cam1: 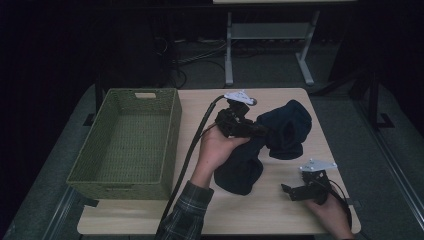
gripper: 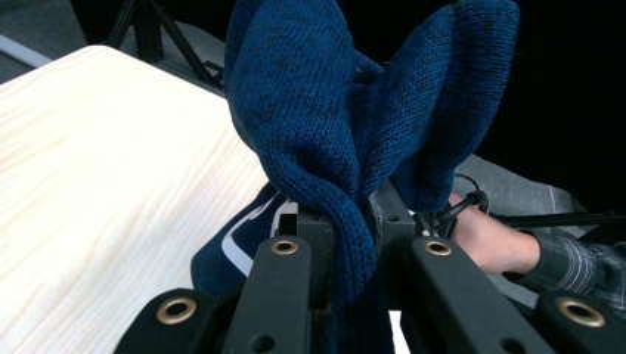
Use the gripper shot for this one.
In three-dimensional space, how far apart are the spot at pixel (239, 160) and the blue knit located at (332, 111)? Just about 32.7 centimetres.
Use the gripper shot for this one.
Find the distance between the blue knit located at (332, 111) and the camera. Roughly 8.9 centimetres.
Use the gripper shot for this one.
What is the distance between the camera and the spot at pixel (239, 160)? Roughly 40.1 centimetres from the viewpoint.
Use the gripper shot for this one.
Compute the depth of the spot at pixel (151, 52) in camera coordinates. The camera is 143.9 centimetres from the spot at pixel (151, 52).
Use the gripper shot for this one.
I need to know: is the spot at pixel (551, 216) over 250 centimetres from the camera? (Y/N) N
